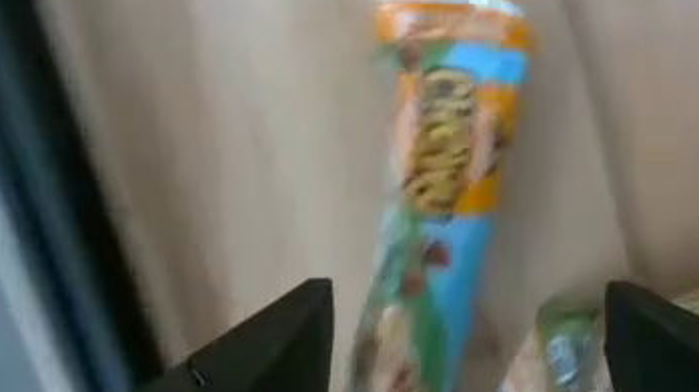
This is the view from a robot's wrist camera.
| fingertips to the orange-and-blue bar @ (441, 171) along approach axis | 0.045 metres. |
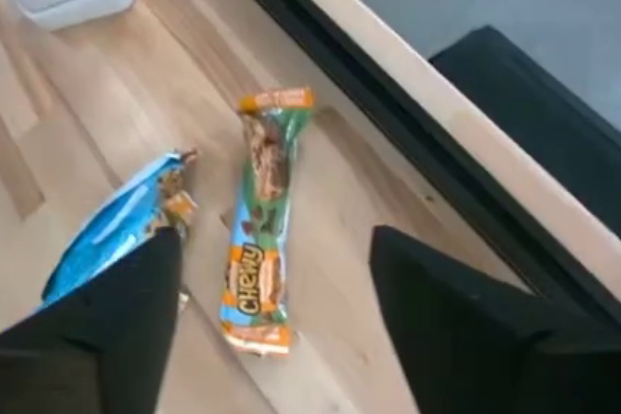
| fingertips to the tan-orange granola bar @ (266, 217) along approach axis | 0.113 metres. |
